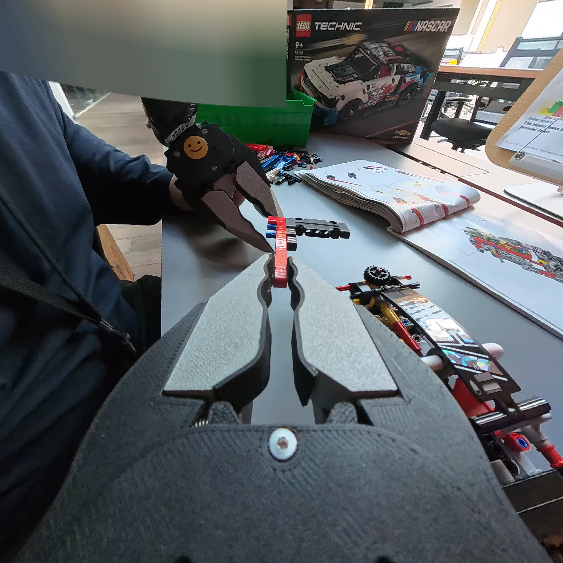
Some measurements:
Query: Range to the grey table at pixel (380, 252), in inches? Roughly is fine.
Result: 12 in
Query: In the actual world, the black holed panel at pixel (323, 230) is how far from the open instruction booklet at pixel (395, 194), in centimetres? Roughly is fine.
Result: 25 cm
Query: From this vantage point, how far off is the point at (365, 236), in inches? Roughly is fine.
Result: 13 in
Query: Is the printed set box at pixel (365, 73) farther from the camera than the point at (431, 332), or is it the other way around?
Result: The printed set box at pixel (365, 73)
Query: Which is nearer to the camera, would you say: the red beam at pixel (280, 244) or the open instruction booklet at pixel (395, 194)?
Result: The red beam
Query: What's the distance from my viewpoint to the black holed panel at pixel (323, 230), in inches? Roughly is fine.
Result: 8 in
